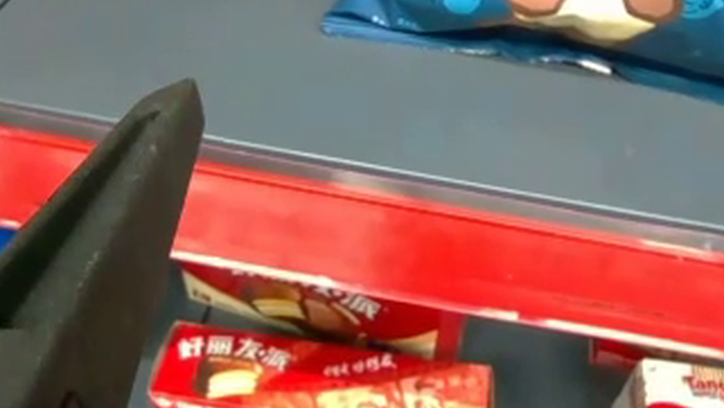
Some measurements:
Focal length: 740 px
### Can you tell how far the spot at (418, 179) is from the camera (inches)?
10.3 in.

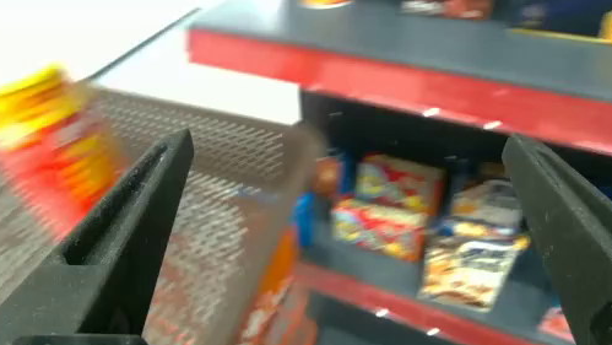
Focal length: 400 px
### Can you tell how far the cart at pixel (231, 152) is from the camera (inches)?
16.2 in.

